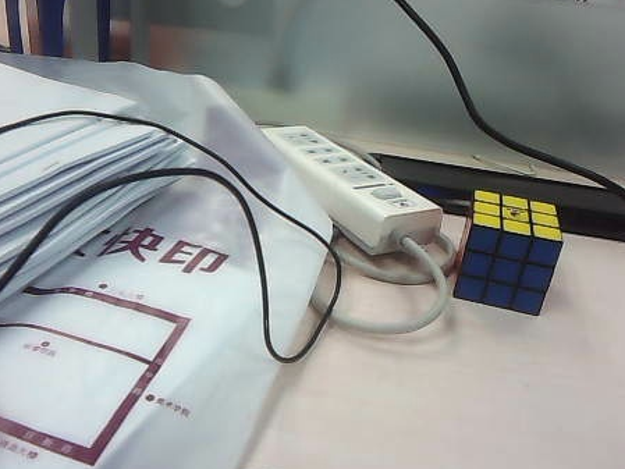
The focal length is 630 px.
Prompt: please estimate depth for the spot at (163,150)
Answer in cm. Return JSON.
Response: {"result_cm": 41.2}

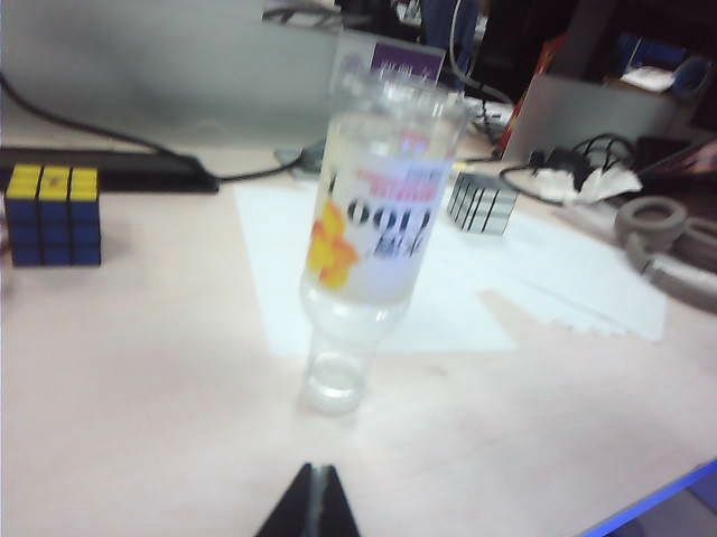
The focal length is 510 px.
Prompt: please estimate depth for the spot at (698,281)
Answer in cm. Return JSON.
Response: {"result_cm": 65.4}

